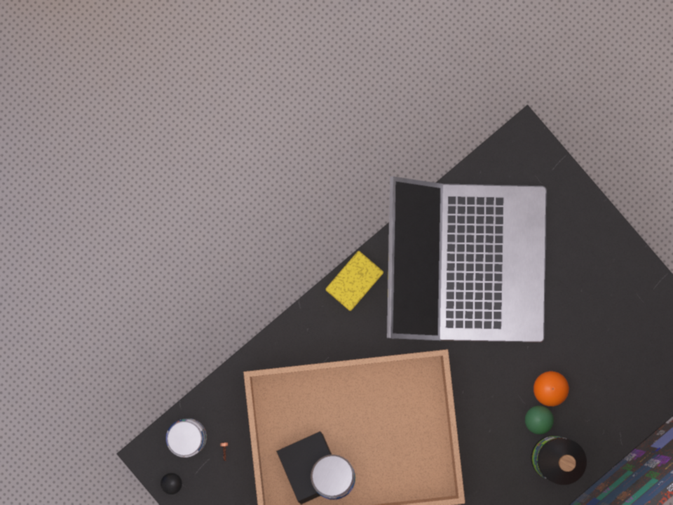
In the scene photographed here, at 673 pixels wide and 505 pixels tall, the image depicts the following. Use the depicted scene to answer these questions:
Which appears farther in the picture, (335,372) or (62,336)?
(62,336)

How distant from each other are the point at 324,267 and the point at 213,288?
255 mm

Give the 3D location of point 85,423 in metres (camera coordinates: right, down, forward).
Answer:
(-0.567, 0.387, 5.586)

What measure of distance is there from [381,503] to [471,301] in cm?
44.0

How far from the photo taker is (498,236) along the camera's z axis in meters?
4.94

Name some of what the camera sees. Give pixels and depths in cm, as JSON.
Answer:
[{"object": "box", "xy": [303, 464], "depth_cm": 485.7}, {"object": "ball", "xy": [539, 419], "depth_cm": 487.8}]

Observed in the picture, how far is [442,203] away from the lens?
494.4 cm

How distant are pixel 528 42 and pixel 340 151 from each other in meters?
0.50

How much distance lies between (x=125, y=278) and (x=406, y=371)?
3.034 feet

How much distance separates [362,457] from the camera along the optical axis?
4928mm

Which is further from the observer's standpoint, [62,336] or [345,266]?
[62,336]

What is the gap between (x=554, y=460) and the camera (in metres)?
4.66

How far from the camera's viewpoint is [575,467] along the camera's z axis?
4655 mm

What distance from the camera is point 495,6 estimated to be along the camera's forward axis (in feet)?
18.49

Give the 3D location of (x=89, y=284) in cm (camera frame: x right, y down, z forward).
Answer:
(-55.9, 7.2, 560.2)

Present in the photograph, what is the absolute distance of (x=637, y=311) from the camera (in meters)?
4.95

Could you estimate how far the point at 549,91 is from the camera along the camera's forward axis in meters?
5.62

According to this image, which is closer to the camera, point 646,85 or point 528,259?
point 528,259
